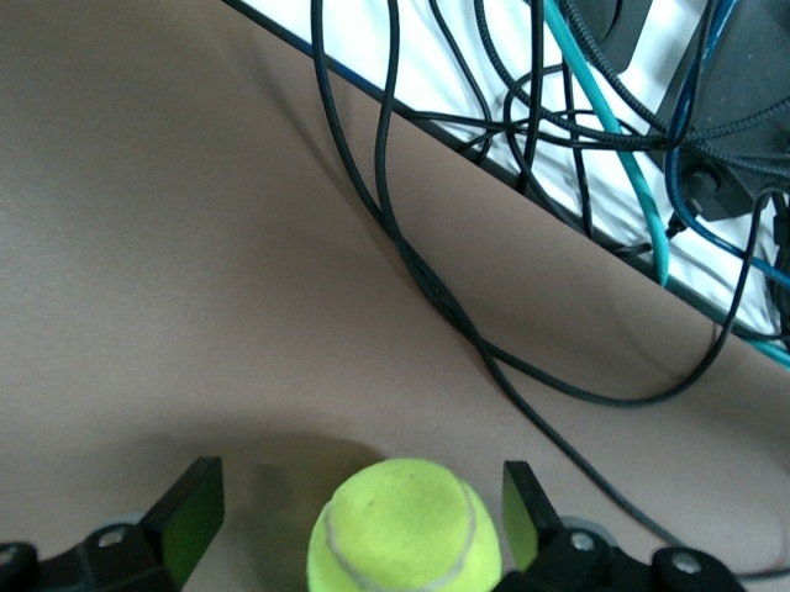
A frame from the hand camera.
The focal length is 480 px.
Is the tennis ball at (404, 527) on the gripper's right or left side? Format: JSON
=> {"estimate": "right"}
